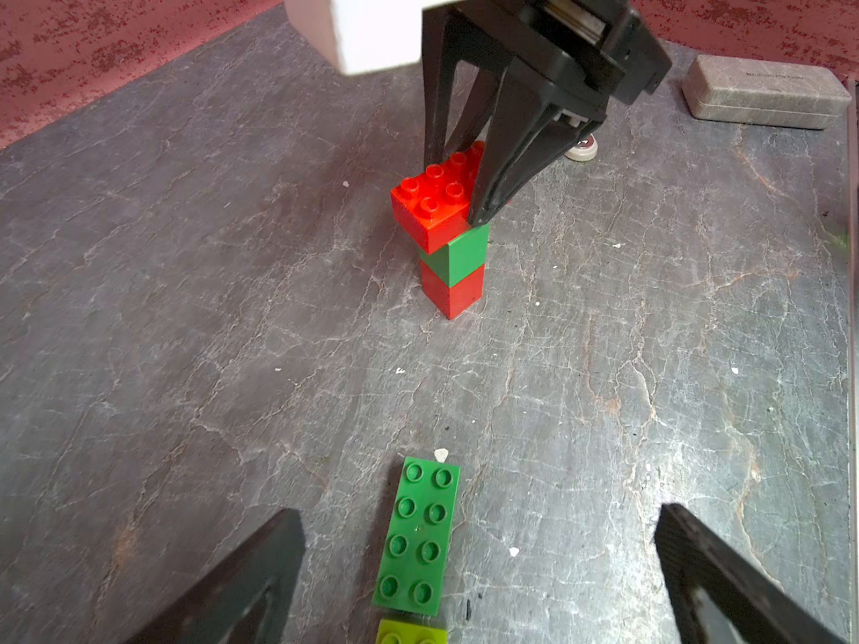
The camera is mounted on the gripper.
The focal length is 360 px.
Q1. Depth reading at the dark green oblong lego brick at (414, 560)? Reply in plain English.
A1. Close to 17.8 cm.

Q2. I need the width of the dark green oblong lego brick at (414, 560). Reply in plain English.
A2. 3.2 cm, roughly.

